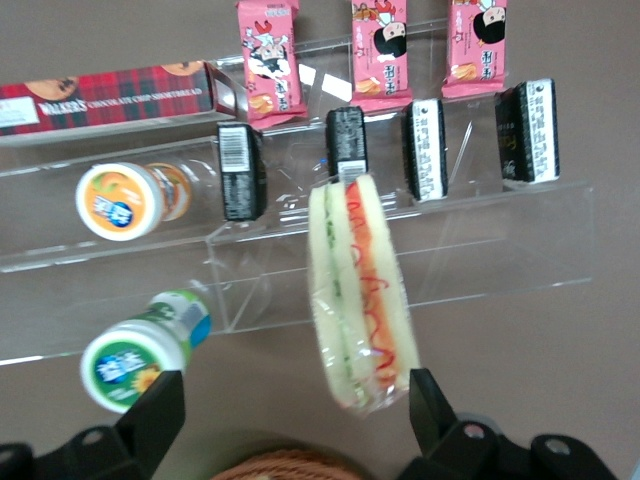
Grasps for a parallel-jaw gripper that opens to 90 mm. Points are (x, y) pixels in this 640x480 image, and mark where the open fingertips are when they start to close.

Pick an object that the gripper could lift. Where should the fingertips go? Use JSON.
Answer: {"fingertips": [[465, 181], [468, 215]]}

